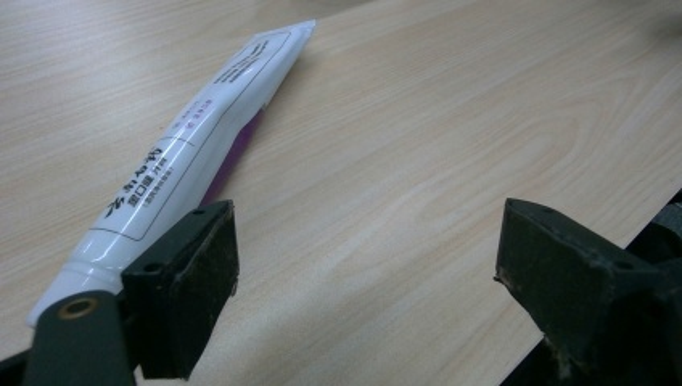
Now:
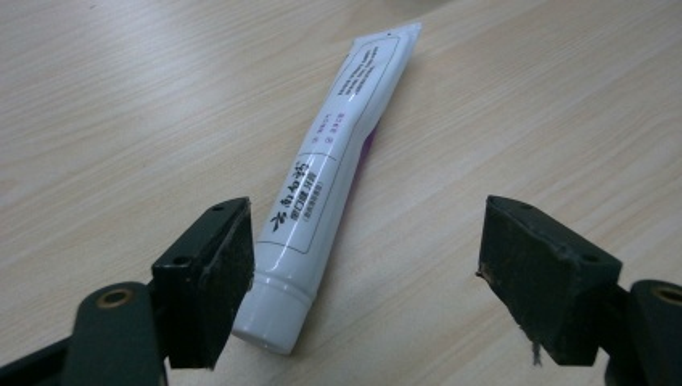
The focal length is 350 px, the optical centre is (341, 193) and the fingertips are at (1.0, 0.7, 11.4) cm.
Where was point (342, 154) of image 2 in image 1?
[204, 141]
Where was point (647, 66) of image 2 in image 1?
[526, 74]
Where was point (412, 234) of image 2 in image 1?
[282, 226]
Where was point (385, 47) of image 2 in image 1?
[274, 41]
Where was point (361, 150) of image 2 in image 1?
[234, 139]
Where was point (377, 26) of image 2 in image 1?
[280, 24]
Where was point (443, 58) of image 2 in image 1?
[340, 57]
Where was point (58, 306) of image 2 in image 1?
out of view
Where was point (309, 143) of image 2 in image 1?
[170, 129]
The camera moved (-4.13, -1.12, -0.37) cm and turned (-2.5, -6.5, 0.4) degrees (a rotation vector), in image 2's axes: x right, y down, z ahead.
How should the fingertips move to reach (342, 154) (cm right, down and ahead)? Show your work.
In image 1: (204, 141)
Lens distortion: small
With the camera's turn undone = (204, 141) rotated by (2.5, 6.5, -0.4) degrees = (247, 128)
Disparity in x = 247 - 342 = -95 px
Pixels from centre = 247 - 341 = -94 px
Depth = (focal length * move right - pixels from centre * move ahead) / disparity = (350 * (-4.13) - (-94) * (-0.37)) / (-95) = (-1445.5 - 34.78) / (-95) = -1480.28 / (-95) = 15.6 cm
Right of the camera = (x - centre x) * depth / focal length = (342 - 341) * 15.6 / 350 = 0.0 cm
Down from the camera = (y - centre y) * depth / focal length = (154 - 193) * 15.6 / 350 = -1.7 cm
From the fingertips = (right, down, depth) - fingertips = (0.0, -1.7, 15.6) - (1.0, 0.7, 11.4) = (-1.0, -2.4, 4.2) cm
Between the fingers? no
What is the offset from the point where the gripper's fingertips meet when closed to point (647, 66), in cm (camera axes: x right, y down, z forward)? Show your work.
In image 1: (526, 74)
Lens distortion: small
With the camera's turn undone = (526, 74) rotated by (2.5, 6.5, -0.4) degrees = (583, 46)
Disparity in x = 583 - 647 = -64 px
Pixels from centre = 583 - 341 = 242 px
Depth = (focal length * move right - pixels from centre * move ahead) / disparity = (350 * (-4.13) - 242 * (-0.37)) / (-64) = (-1445.5 - (-89.54)) / (-64) = -1355.96 / (-64) = 21.2 cm
Right of the camera: about 18.7 cm
Down from the camera: about -7.7 cm
From the fingertips = (right, down, depth) - fingertips = (18.7, -7.7, 21.2) - (1.0, 0.7, 11.4) = (17.7, -8.4, 9.8) cm
Between the fingers? no
